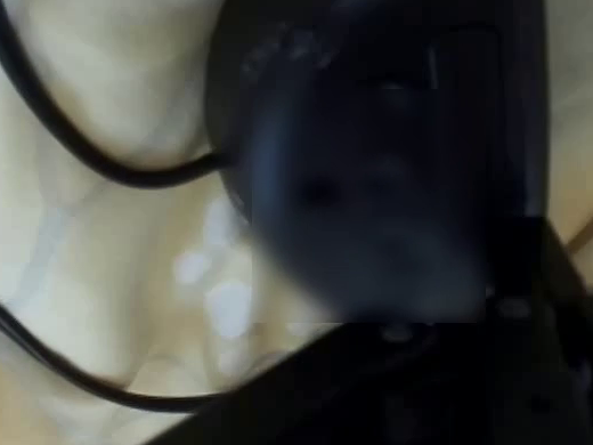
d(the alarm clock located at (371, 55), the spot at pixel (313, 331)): 0.099 meters.
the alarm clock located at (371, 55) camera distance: 0.141 meters.
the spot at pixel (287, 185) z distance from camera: 0.156 meters.
